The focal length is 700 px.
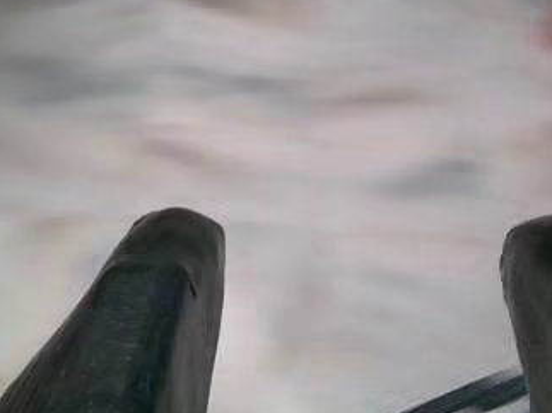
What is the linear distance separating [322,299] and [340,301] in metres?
0.025

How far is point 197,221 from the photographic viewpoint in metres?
0.092

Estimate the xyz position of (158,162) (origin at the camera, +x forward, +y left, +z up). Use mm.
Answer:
(996, 168, 63)

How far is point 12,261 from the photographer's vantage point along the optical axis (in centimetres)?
88.0

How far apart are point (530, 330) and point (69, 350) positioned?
0.059 meters

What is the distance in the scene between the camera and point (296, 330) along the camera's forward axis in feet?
2.845

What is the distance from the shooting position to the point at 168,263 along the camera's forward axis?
0.076 metres

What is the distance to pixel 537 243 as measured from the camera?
86 mm

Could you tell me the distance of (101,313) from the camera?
0.068m

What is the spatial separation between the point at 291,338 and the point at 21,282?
34.0 cm

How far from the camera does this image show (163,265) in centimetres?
7.5

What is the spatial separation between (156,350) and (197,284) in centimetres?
1.5

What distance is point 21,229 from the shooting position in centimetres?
90.7

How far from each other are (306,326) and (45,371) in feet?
2.697

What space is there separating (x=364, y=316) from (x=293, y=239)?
5.69 inches

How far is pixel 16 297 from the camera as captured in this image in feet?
2.807

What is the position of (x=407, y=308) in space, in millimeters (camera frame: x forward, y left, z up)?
(900, -174, -134)

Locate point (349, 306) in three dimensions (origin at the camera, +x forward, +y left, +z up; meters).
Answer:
(0.893, -0.096, -0.130)
